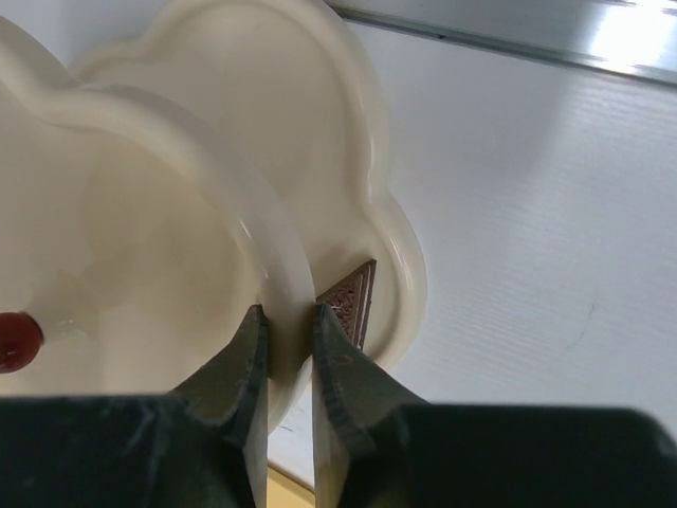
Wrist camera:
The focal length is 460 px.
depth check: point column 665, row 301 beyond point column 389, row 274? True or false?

False.

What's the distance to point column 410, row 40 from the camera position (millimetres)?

Around 211 mm.

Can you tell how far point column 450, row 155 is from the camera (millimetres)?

Around 225 mm.

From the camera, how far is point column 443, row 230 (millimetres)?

Around 241 mm.

